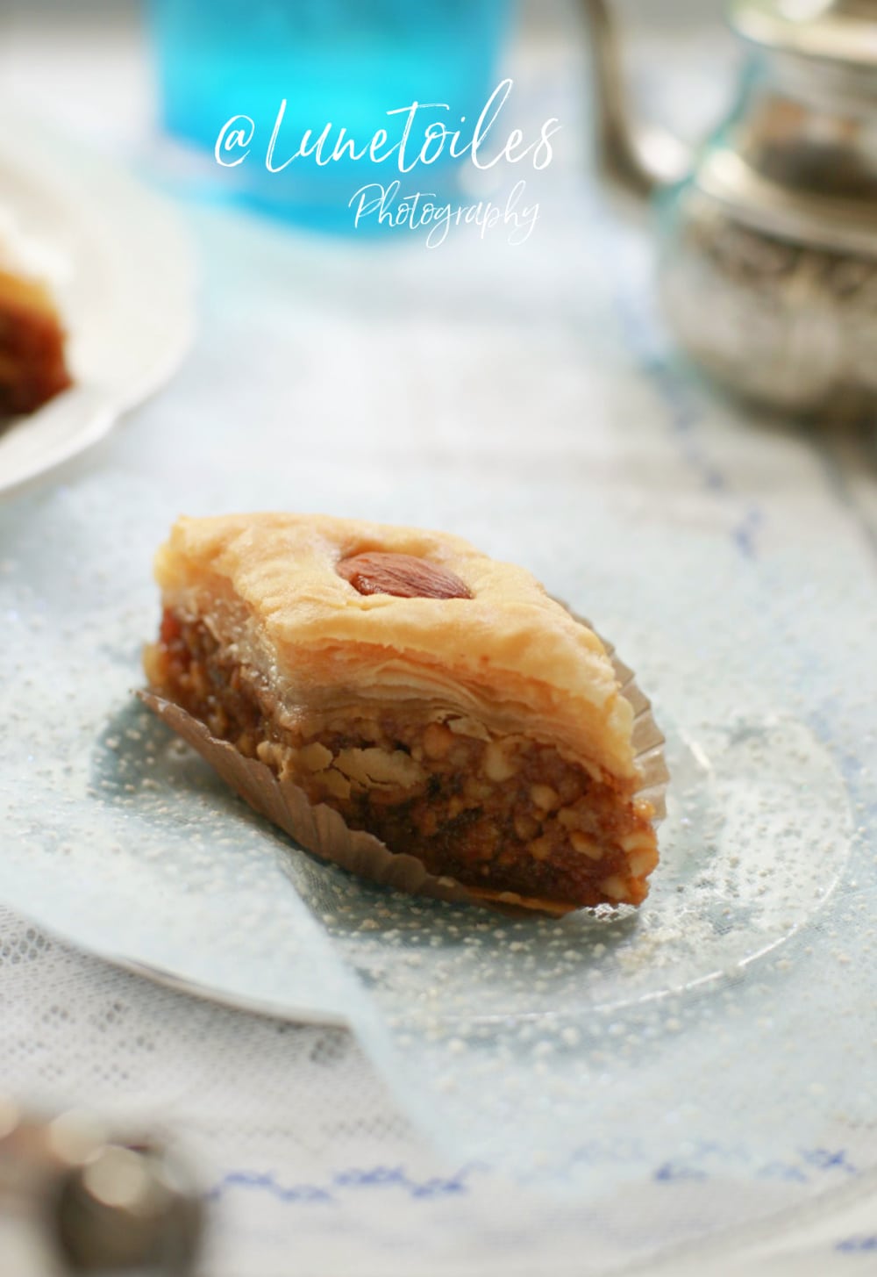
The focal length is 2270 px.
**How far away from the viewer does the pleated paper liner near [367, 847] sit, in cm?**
29.4

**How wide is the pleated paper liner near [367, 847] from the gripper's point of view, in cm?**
4.3

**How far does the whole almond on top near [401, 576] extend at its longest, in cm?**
1.9

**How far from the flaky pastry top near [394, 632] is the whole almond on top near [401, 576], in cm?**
1.7

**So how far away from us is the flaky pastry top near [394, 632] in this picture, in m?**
0.295

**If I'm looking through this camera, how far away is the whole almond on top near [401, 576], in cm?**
31.0

